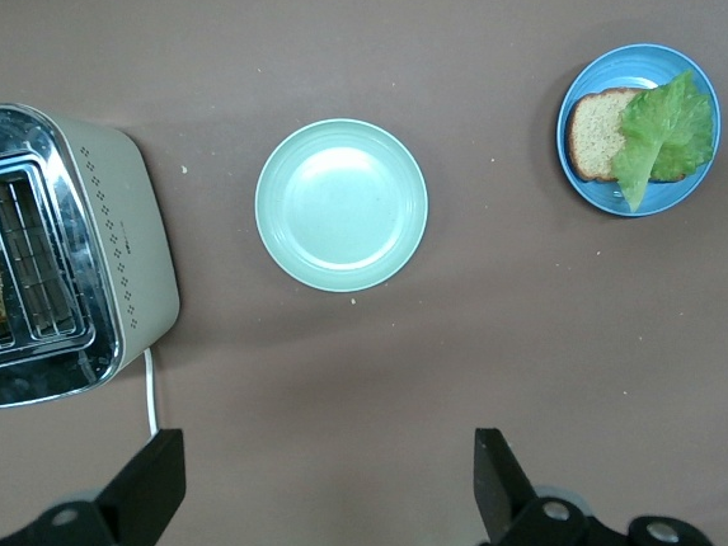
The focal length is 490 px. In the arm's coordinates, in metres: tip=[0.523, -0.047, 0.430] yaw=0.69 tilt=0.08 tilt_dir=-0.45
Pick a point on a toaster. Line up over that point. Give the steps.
Toaster: at (55, 268)
Where the gripper would land: (341, 248)
Error right in the picture ≈ -0.246 m
Error up in the picture ≈ 0.013 m (measured parallel to the ground, though from here the point appears below the landing spot)
Picture right, in the arm's axes = (cos(yaw), sin(yaw)) = (cos(0.69), sin(0.69)) = (0.771, 0.637)
Picture up, in the arm's axes = (-sin(yaw), cos(yaw)) = (-0.637, 0.771)
Move = error right × picture right + error up × picture up = -0.246 × (0.771, 0.637) + 0.013 × (-0.637, 0.771) = (-0.198, -0.147) m
Target = tip + move = (0.523, -0.047) + (-0.198, -0.147) = (0.325, -0.194) m
Length of the move = √((-0.198)² + (-0.147)²) = 0.247 m
Lined up to begin with (within 0.02 m)? 0.247 ≥ 0.02, so no
